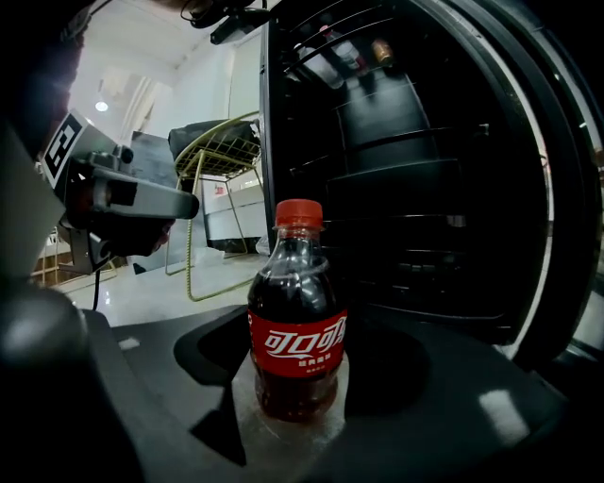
Looking at this photo, what's the depth of the black fridge near (425, 189)?
217 mm.
I'm trying to figure out if point (422, 173) or the small soda bottle near (297, 345) is closer to the camera. Which?
The small soda bottle near (297, 345).
I'm wondering how far the black fridge near (425, 189) is from the small soda bottle near (297, 345).
327 mm.
